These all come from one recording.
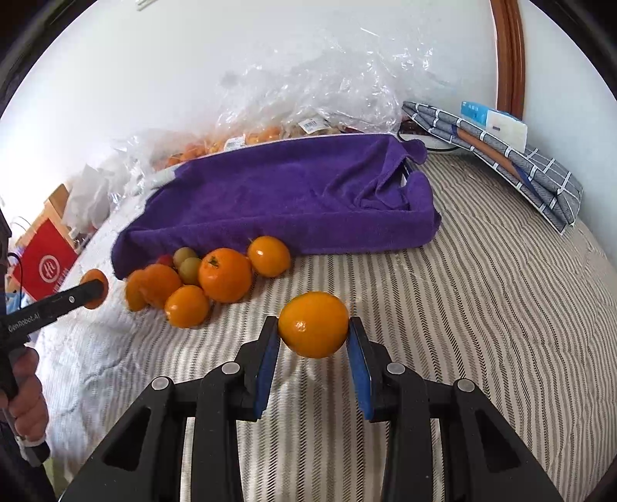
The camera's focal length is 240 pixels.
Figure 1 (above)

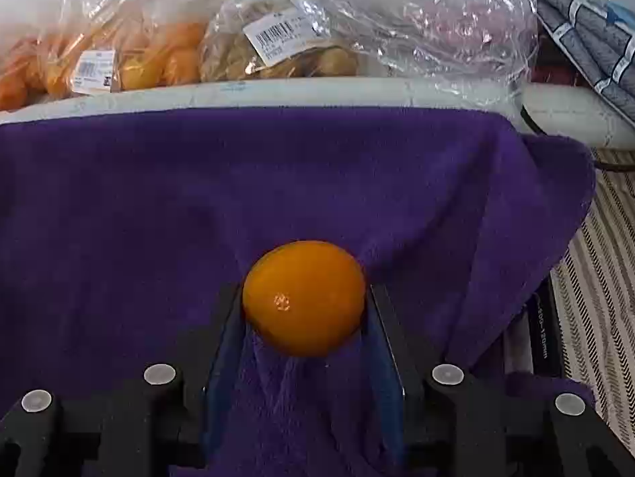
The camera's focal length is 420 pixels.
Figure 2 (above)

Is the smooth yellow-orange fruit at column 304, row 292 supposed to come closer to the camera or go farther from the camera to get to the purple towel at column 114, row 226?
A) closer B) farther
B
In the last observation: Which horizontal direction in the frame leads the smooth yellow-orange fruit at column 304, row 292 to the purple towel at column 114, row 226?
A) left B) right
A
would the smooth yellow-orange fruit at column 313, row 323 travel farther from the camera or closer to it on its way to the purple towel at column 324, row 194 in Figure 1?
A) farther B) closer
A
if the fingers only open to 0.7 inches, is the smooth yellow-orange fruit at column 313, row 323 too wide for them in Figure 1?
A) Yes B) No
A
